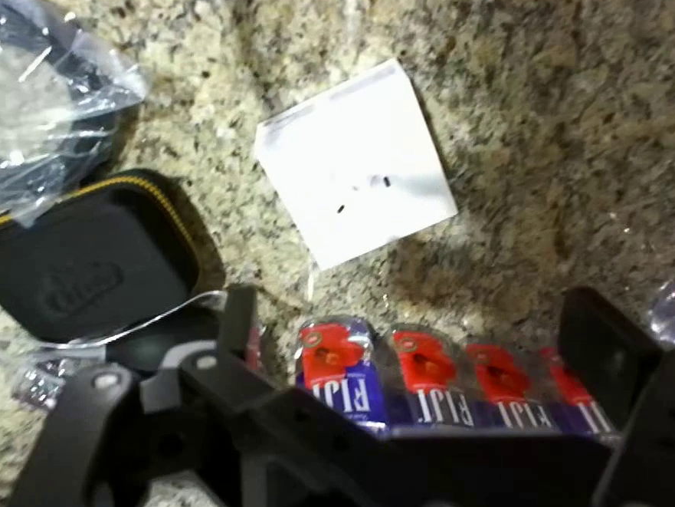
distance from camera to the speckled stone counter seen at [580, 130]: 40.1 centimetres.
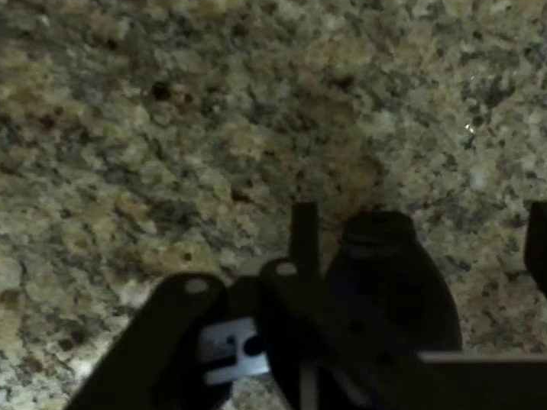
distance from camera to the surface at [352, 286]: 17.8 centimetres.
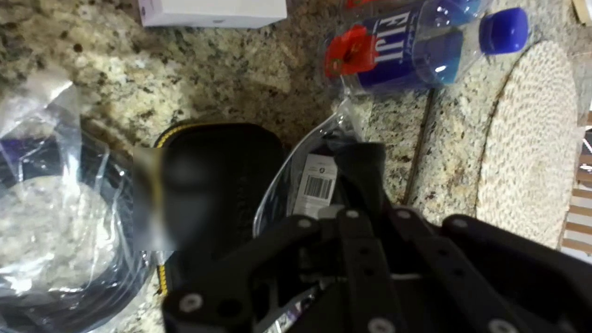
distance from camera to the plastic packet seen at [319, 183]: 32.7 centimetres.
